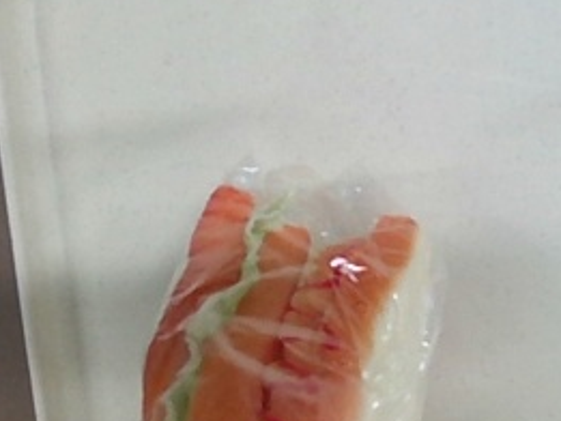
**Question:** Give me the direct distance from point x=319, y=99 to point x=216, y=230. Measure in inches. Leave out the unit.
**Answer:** 2.5

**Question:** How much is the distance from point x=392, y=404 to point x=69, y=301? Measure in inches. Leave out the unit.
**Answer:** 5.0

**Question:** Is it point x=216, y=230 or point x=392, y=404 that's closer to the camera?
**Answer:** point x=392, y=404

